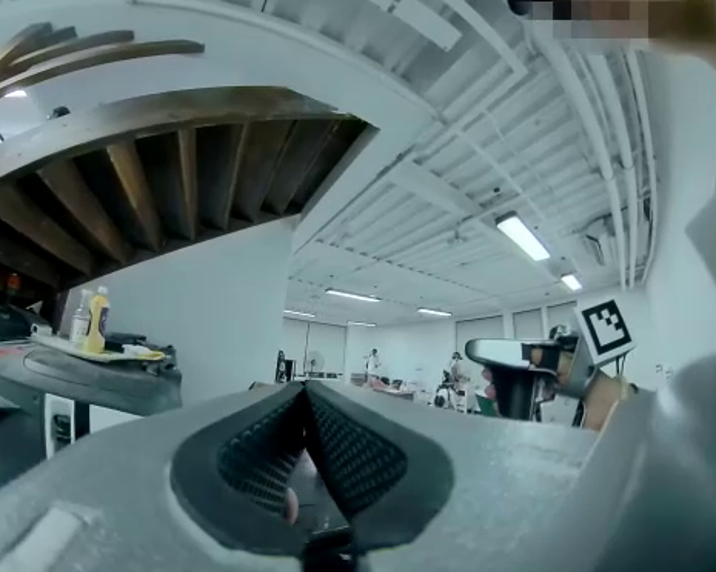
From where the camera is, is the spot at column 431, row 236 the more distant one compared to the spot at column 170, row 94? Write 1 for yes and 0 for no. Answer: 1
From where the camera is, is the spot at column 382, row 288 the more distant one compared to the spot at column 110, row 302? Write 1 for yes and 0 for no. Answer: 1
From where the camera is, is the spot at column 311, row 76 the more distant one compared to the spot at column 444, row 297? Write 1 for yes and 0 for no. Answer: 0
